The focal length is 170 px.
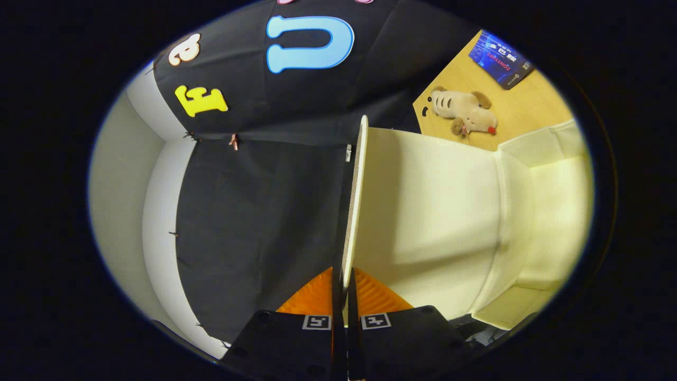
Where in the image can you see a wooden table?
(508, 111)

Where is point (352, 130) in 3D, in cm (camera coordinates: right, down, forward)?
(5.1, -41.2, 86.8)

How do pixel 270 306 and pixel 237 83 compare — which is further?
pixel 270 306

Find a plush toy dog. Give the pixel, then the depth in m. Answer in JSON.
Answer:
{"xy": [465, 111], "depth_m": 0.296}

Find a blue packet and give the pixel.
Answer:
(500,59)

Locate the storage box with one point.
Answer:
[533, 222]

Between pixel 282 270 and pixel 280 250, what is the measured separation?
125mm

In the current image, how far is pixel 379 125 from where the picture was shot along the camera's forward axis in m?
0.845

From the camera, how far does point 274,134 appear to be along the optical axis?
0.890 m

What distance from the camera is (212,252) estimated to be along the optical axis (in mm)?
718

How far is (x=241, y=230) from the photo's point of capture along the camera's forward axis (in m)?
0.782

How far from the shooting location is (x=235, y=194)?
0.823 meters

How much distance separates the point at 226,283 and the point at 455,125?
125.6 cm

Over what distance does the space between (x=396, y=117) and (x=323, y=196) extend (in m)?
0.610

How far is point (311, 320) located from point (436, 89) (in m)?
0.752

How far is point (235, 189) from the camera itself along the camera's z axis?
32.62 inches

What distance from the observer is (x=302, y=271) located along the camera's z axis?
77.9 cm

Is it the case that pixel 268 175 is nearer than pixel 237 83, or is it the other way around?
pixel 237 83

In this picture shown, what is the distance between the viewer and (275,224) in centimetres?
81.9

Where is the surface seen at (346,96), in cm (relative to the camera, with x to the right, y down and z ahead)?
(1.7, -52.6, 66.1)

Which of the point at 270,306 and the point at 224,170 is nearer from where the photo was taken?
the point at 270,306
